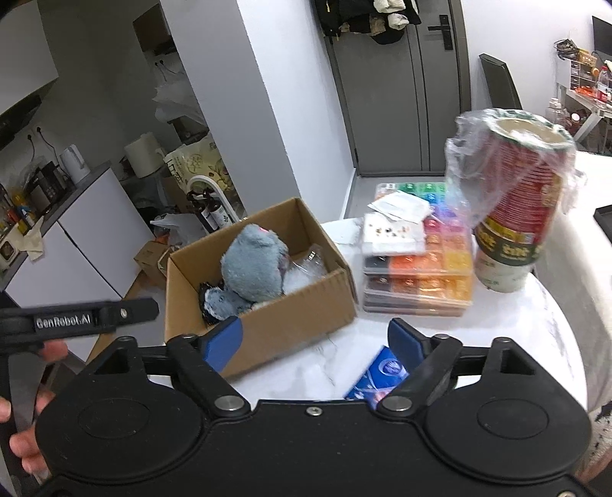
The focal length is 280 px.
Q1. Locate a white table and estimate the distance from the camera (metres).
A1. (536,325), 0.263m

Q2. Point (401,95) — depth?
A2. Point (401,95) has a depth from the camera of 1.443m.

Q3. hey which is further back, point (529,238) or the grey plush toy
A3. For point (529,238) versus the grey plush toy, the deeper object is the grey plush toy.

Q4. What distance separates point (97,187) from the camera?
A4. The z-distance from the camera to point (97,187) is 1.266m.

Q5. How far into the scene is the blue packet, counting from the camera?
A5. From the lens, the blue packet is about 0.262m away.

